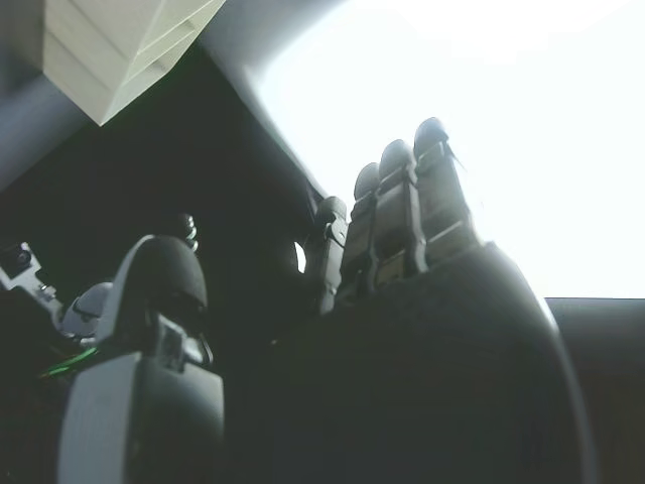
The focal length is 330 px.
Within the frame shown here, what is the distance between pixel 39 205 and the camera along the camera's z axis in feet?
2.30

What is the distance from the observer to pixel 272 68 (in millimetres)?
585

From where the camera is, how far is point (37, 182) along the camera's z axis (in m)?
0.69

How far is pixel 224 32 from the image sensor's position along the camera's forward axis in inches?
22.69

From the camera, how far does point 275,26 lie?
0.54 meters
